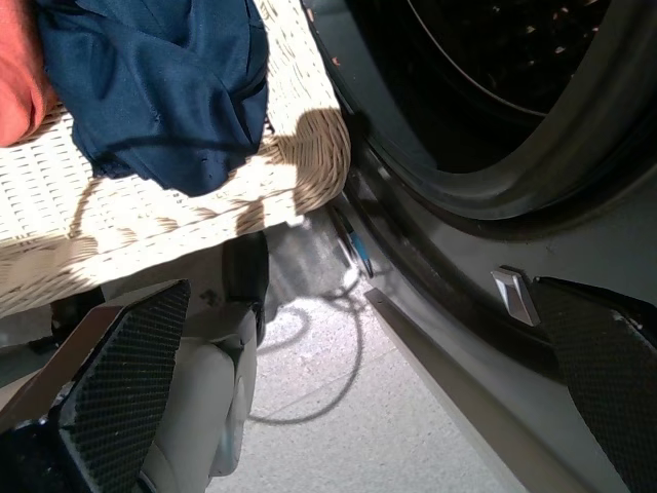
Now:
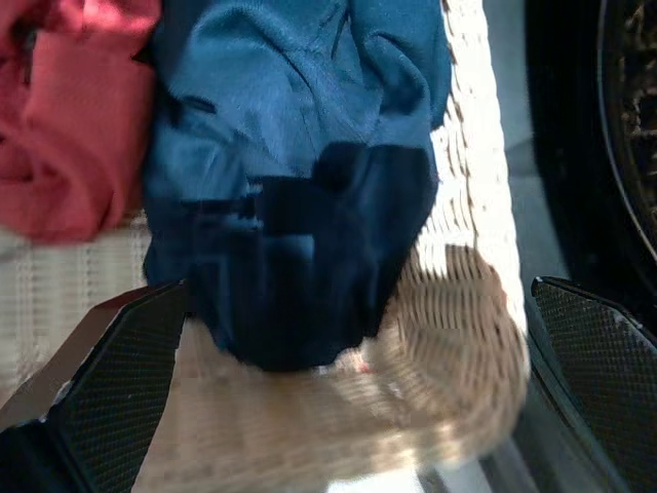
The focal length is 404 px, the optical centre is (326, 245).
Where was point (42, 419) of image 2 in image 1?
on the gripper
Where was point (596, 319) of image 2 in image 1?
on the gripper
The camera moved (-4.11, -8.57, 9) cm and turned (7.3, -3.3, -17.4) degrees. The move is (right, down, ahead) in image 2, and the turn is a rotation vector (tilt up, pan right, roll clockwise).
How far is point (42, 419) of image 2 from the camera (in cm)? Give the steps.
Same point in image 1: it moves with the camera, so can't triangulate
Depth ≈ 5.6 cm
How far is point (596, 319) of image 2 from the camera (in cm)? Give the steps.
Same point in image 1: it moves with the camera, so can't triangulate
Depth ≈ 7.9 cm
